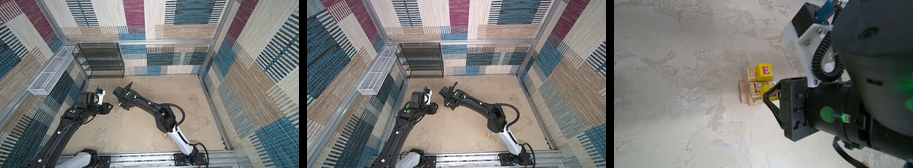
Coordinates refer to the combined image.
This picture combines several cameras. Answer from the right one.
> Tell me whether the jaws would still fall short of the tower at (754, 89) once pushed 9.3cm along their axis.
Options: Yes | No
Yes
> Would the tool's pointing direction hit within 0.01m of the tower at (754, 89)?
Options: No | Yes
No
